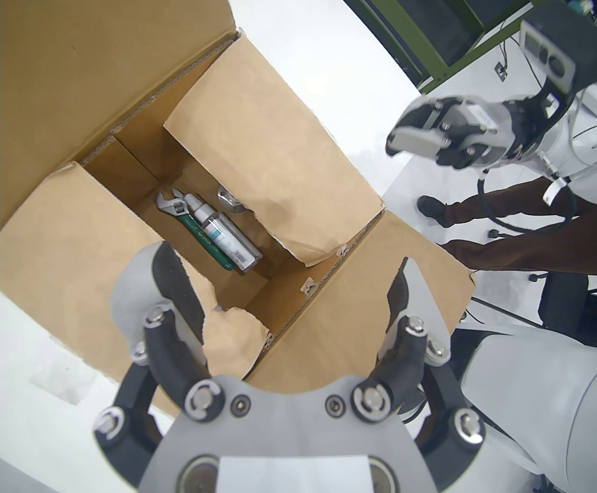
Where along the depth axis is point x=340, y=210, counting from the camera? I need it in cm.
24.6 centimetres
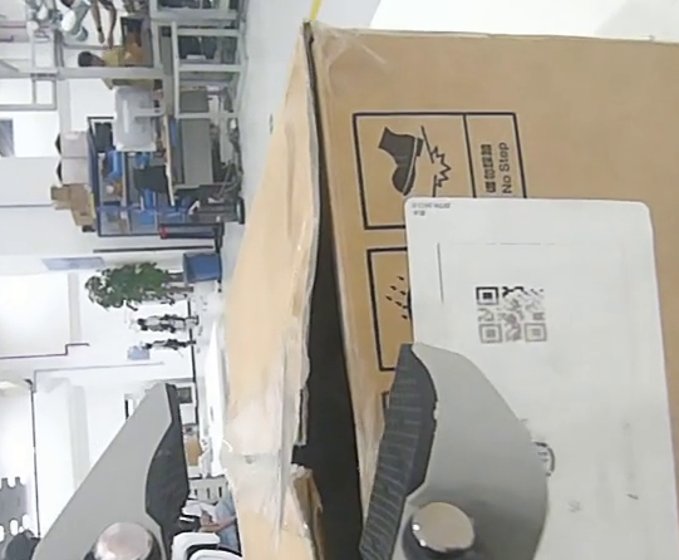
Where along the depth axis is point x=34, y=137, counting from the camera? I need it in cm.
638.1 centimetres
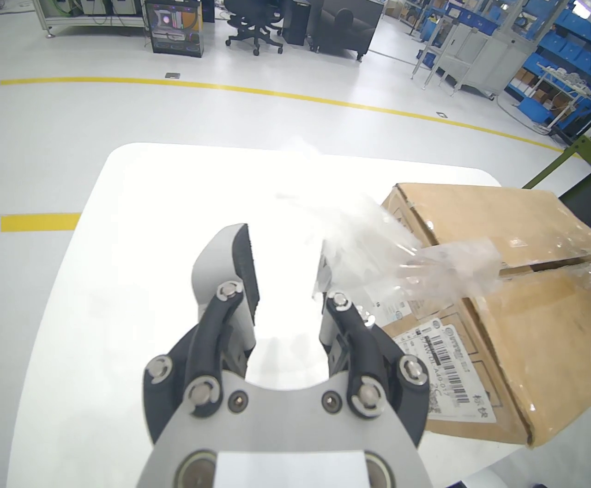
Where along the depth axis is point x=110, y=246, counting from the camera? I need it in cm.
30.1 centimetres
